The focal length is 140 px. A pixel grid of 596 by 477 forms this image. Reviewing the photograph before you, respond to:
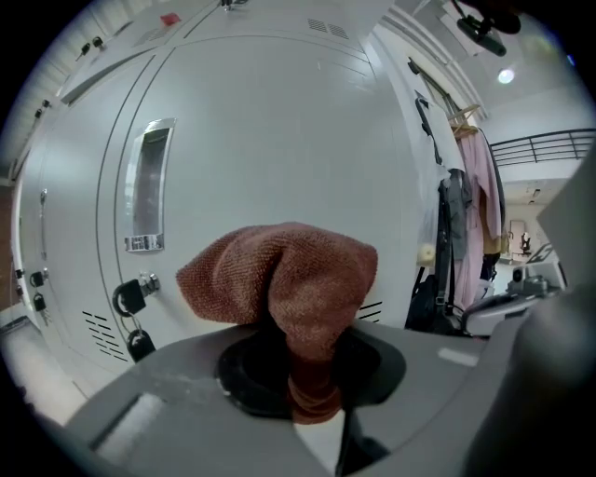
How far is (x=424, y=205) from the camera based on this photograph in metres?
0.438

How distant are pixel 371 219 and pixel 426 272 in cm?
66.0

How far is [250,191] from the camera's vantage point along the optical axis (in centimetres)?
8.6

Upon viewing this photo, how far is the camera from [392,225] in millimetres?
118

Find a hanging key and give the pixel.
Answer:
[129,303]

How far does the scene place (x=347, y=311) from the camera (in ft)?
0.208

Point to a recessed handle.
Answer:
[152,185]

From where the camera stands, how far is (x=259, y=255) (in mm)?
61

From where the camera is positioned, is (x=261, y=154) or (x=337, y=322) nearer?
(x=337, y=322)

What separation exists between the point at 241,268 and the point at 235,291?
1.2 cm

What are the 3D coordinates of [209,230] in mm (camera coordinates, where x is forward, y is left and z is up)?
(84, 61, 8)

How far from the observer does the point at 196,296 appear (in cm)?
6.2

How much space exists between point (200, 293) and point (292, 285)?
49mm

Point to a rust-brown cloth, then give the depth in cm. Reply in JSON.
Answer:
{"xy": [299, 279], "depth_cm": 6.1}

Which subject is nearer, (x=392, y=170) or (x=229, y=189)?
(x=229, y=189)

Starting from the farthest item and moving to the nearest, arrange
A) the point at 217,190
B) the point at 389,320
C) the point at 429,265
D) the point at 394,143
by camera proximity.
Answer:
the point at 429,265 → the point at 389,320 → the point at 394,143 → the point at 217,190

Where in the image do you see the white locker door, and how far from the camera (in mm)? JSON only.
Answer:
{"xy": [271, 140], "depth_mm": 85}

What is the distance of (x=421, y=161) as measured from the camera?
16.88 inches

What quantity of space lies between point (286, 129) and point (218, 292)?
114mm

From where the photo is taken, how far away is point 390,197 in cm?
11.4

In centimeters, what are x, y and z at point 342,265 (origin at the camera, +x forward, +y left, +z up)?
(6.4, -1.9, -1.1)
